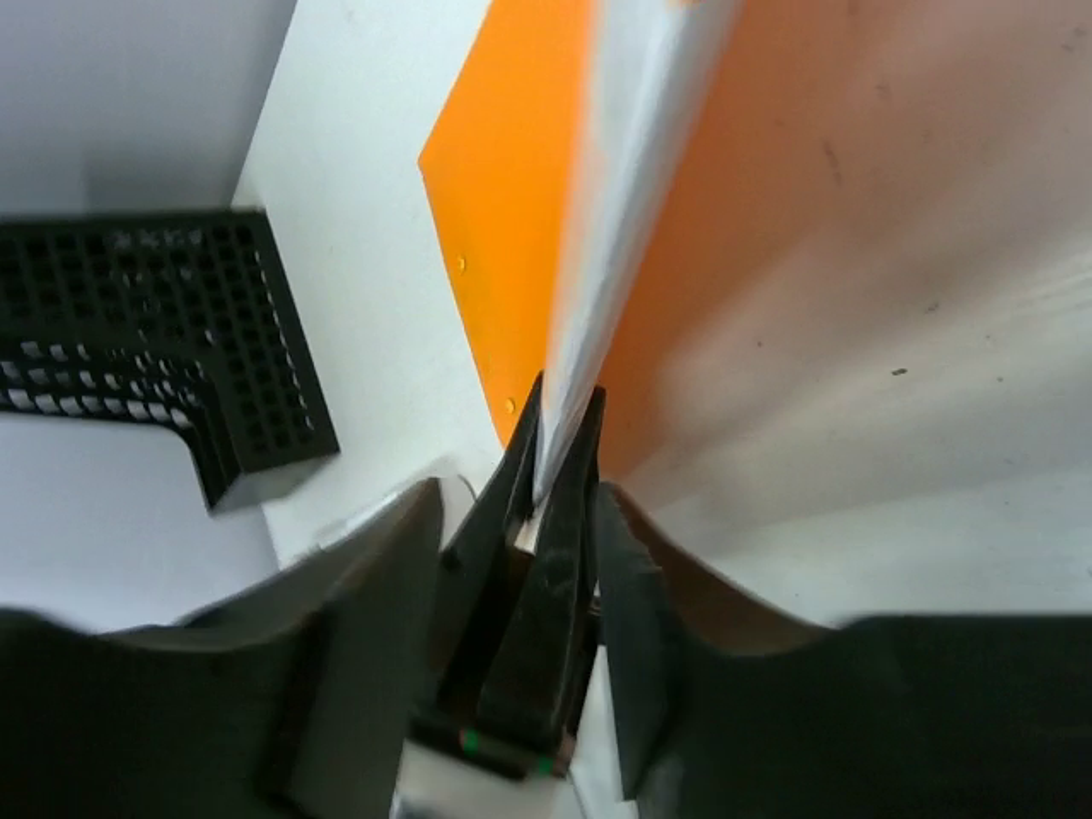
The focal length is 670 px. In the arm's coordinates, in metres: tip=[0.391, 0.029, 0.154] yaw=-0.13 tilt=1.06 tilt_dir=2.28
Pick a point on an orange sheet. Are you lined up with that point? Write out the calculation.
Orange sheet: pixel (512, 190)
Going straight down, the gripper lands at: (839, 410)
Gap right in the picture ~ -0.177 m
Gap up in the picture ~ 0.079 m
Picture right, in the arm's axes = (cos(yaw), sin(yaw)) = (cos(-0.13), sin(-0.13)) = (0.992, -0.130)
Picture up, in the arm's axes = (-sin(yaw), cos(yaw)) = (0.130, 0.992)
Move = gap right * picture right + gap up * picture up = -0.177 * (0.992, -0.130) + 0.079 * (0.130, 0.992) = (-0.165, 0.101) m
Target = tip + move = (0.391, 0.029) + (-0.165, 0.101) = (0.226, 0.130) m
Length of the move = sqrt((-0.165)**2 + 0.101**2) = 0.193 m
Lined up (within 0.02 m)? 0.193 >= 0.02, so no
